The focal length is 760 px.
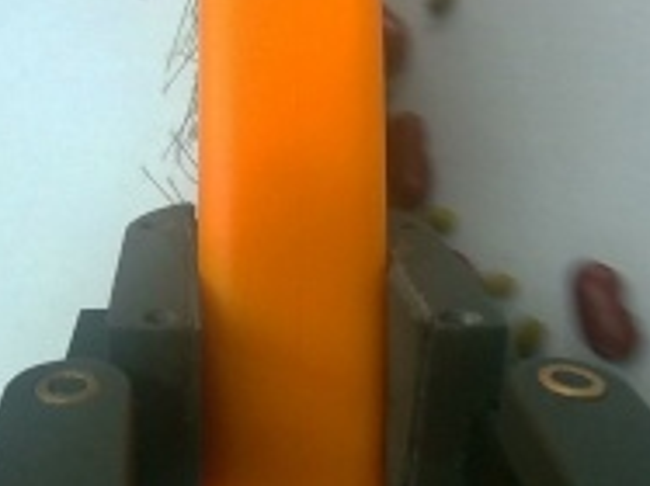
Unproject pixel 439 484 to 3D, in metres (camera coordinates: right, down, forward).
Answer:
(0.012, 0.026, 0.083)

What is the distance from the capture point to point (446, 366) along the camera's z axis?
7.8cm

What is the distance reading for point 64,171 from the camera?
19.3 cm

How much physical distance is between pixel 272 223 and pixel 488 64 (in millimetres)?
62

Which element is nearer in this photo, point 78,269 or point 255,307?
point 255,307

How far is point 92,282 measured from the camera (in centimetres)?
18.2

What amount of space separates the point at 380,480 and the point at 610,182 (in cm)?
5.8

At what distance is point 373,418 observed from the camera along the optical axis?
0.09m

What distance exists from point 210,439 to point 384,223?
32 mm

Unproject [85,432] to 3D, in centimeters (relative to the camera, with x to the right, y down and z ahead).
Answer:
(-2.1, 1.7, 6.3)

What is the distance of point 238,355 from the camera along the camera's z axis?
0.280ft

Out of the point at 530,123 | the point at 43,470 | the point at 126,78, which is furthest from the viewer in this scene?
the point at 126,78

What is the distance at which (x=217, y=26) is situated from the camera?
0.282 ft

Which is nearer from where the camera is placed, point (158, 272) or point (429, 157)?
point (158, 272)

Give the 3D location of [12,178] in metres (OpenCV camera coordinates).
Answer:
(-0.089, -0.019, 0.207)

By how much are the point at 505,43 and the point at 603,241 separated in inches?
1.44

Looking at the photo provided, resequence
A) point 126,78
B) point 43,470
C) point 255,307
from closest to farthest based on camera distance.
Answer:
point 43,470, point 255,307, point 126,78

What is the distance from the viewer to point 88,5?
0.642ft

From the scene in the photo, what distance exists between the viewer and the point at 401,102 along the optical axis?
0.456 feet

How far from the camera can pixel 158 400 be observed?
76mm

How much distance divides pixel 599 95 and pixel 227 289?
0.07m

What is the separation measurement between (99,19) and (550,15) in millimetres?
117
